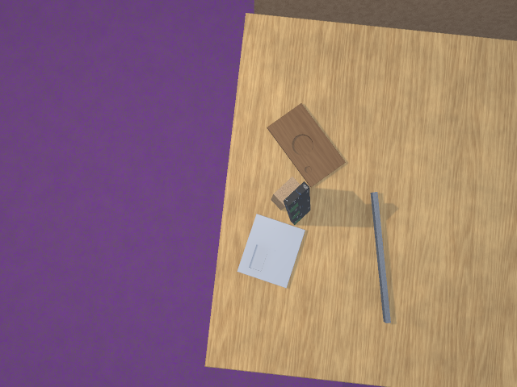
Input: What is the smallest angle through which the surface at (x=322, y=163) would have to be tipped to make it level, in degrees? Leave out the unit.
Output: 0
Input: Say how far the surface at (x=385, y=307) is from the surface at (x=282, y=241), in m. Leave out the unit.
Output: 0.251
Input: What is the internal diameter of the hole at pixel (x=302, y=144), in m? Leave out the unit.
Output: 0.046
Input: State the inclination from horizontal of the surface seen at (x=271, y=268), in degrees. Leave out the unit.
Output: 0
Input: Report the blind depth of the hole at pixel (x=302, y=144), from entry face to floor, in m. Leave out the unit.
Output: 0.007
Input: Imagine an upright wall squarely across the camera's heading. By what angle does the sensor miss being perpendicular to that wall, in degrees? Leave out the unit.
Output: 5
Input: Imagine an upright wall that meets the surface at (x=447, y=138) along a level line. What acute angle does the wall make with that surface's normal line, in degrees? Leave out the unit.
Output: 0
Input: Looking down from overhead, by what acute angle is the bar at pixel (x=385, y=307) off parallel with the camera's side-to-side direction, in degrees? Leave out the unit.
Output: 86
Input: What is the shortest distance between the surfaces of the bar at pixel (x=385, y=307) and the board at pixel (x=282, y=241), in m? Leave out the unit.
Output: 0.147
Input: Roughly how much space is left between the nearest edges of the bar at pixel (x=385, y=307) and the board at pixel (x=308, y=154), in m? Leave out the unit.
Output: 0.084
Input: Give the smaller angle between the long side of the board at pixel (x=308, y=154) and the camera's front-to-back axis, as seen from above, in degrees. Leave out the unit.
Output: 36
